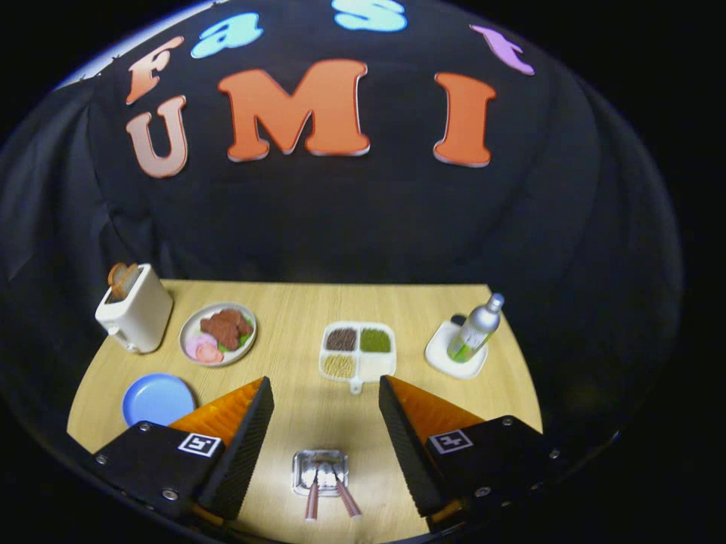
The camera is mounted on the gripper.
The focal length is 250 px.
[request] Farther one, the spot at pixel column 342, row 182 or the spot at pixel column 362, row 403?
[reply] spot at pixel column 342, row 182
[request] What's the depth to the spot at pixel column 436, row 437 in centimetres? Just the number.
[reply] 6.8
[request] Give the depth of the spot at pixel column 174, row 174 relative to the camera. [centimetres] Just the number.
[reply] 54.1
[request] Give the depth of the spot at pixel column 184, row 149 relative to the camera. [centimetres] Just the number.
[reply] 48.5
